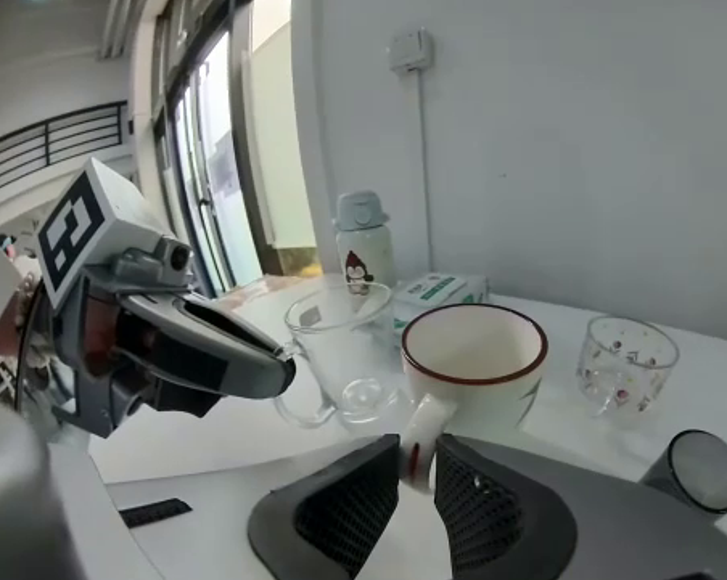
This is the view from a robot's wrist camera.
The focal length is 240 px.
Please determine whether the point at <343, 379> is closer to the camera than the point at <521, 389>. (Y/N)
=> N
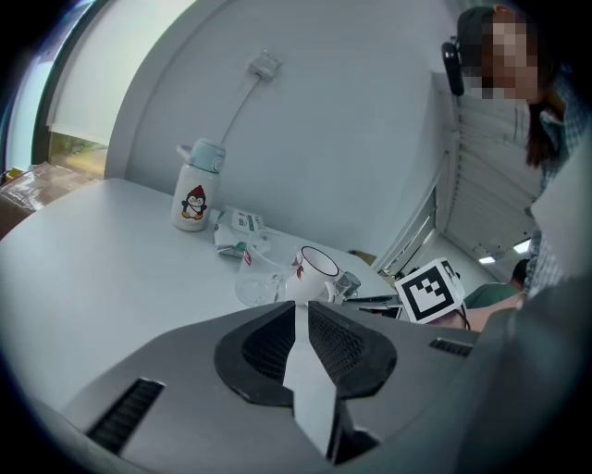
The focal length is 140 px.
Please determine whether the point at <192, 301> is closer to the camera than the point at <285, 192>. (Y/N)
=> Y
